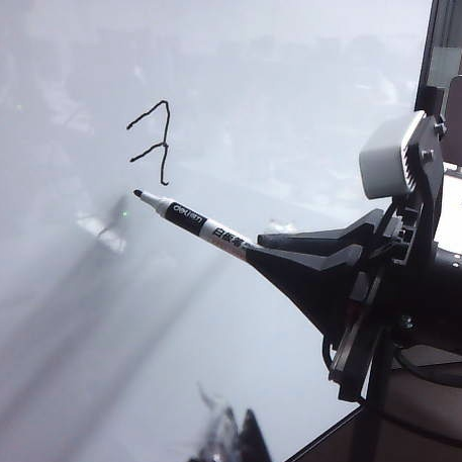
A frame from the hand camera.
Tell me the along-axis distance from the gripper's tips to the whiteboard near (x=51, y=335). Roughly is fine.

19 cm

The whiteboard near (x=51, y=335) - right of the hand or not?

no

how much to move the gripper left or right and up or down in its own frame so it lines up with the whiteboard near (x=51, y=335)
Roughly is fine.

15 cm to the left; 13 cm down

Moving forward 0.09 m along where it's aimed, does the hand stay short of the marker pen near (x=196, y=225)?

yes

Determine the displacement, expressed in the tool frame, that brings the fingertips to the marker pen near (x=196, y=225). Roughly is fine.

5 cm to the left; 6 cm down; 21 cm forward

